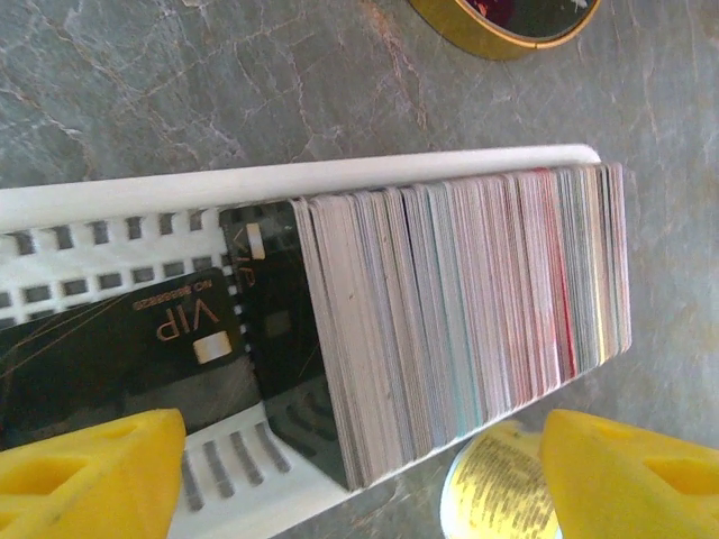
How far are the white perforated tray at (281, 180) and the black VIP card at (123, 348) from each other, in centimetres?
7.5

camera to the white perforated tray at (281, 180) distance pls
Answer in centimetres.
12.3

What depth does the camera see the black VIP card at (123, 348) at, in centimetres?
13.8

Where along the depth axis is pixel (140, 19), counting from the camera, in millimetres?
139

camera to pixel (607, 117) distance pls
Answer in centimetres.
27.2

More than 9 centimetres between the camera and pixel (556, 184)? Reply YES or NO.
YES

